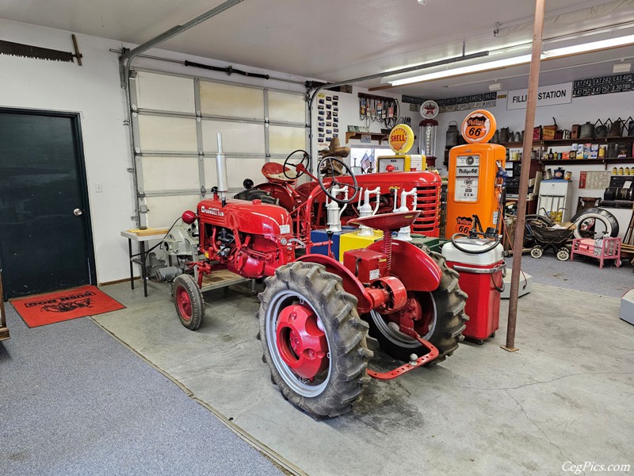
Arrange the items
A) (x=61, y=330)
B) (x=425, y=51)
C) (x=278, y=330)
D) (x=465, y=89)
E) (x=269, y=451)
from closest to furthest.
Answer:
(x=269, y=451)
(x=278, y=330)
(x=61, y=330)
(x=425, y=51)
(x=465, y=89)

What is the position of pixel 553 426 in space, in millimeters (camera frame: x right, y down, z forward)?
(1276, 1015, 2160)

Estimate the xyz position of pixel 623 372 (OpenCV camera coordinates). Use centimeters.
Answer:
(210, 92, 275)

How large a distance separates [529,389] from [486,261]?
0.94m

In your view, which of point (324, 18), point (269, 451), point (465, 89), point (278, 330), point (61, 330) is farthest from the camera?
point (465, 89)

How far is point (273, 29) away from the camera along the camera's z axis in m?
4.57

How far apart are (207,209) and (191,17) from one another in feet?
6.62

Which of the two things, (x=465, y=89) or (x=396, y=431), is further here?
(x=465, y=89)

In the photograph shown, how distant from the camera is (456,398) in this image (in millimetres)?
2432

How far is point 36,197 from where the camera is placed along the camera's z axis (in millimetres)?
4516

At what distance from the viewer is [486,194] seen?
4809mm

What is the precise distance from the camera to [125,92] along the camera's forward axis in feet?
16.1

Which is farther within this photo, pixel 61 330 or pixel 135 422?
pixel 61 330

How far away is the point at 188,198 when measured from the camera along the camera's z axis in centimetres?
562

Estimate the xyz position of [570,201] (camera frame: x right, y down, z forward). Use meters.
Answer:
(4.87, -0.69, 7.68)

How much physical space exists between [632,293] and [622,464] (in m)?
2.52

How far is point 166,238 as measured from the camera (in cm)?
450

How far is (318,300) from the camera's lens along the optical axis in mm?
2062

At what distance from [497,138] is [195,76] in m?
6.25

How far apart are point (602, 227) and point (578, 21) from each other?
342 cm

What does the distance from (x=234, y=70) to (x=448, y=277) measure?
4707mm

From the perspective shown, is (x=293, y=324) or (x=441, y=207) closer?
(x=293, y=324)

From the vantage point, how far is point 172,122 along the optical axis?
17.5 ft
